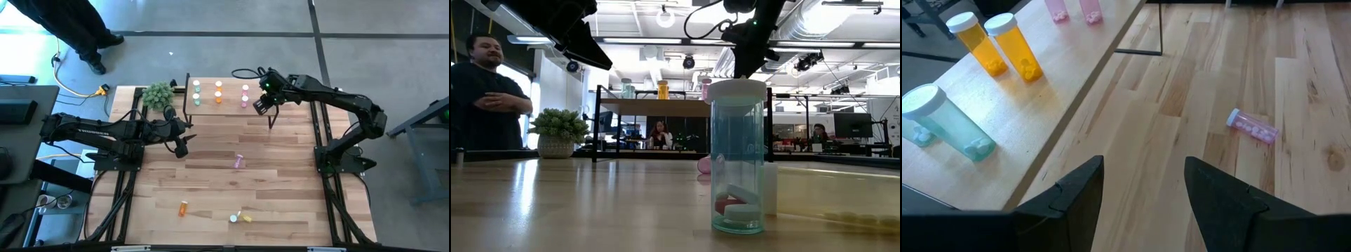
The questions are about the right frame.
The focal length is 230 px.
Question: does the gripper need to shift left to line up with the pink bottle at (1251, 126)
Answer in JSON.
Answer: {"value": false}

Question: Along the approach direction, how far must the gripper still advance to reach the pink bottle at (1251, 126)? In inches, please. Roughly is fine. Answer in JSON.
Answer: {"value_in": 8}

